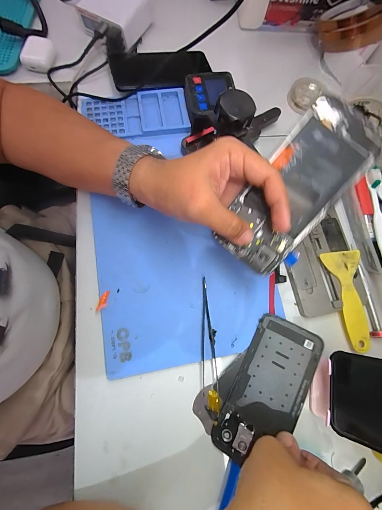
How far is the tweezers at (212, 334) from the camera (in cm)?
26.7
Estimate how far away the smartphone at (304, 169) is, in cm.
21.2
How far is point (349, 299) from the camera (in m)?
0.28
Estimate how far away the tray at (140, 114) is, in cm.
33.4
